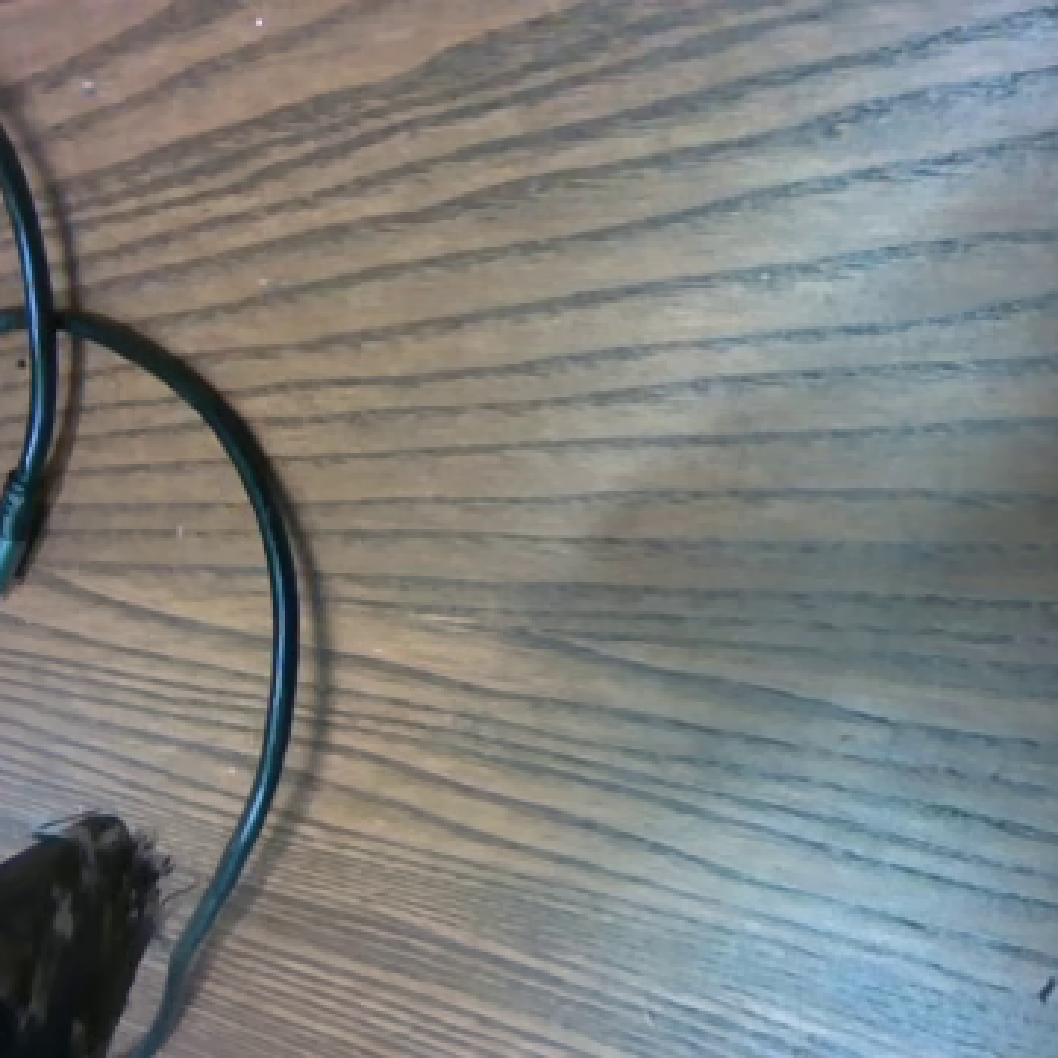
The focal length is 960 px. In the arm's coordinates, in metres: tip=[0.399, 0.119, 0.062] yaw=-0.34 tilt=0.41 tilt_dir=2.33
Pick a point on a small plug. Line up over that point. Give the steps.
Small plug: pixel (13, 527)
Where the gripper would land: (791, 639)
Gap right in the picture: about -0.183 m
Gap up in the picture: about 0.002 m
Picture right, in the arm's axes = (cos(yaw), sin(yaw)) = (cos(-0.34), sin(-0.34)) = (0.943, -0.333)
Picture up, in the arm's axes = (-sin(yaw), cos(yaw)) = (0.333, 0.943)
Move = gap right * picture right + gap up * picture up = -0.183 * (0.943, -0.333) + 0.002 * (0.333, 0.943) = (-0.172, 0.063) m
Goal = tip + move = (0.399, 0.119) + (-0.172, 0.063) = (0.227, 0.182) m
Distance to move = sqrt((-0.172)^2 + 0.063^2) = 0.183 m
Already lined up (within 0.02 m)? 0.183 >= 0.02, so no
